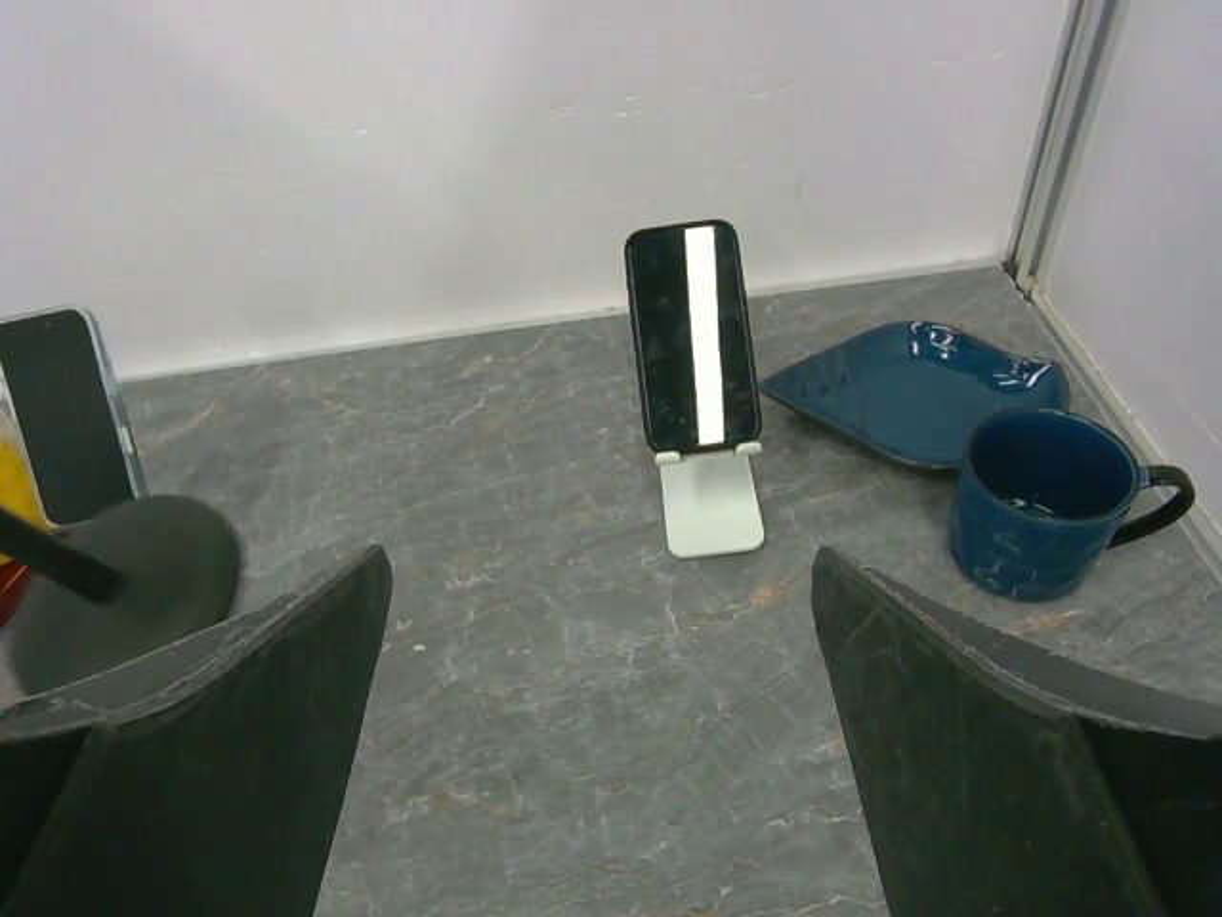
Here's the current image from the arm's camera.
<question>What would you say the width of the black phone located at x=684, y=268 is?</question>
<answer>around 2.9 inches</answer>
<question>What's the distance from my viewpoint to the blue plate located at x=905, y=386?</question>
<answer>around 22.4 inches</answer>
<question>how long the black phone located at x=684, y=268 is?</question>
<answer>around 5.8 inches</answer>
